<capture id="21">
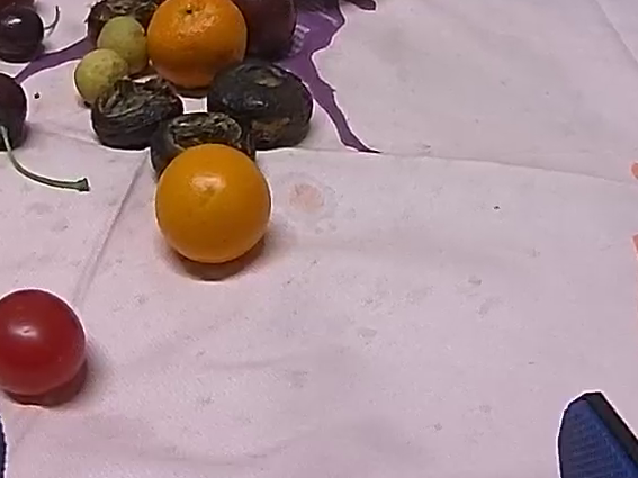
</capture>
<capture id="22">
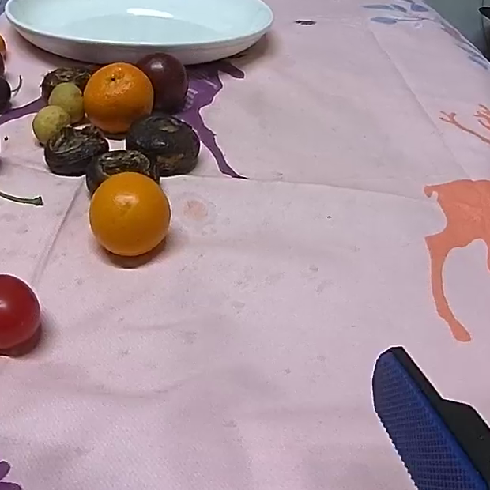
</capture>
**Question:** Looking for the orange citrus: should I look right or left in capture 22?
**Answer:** left

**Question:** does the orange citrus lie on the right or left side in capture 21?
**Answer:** left

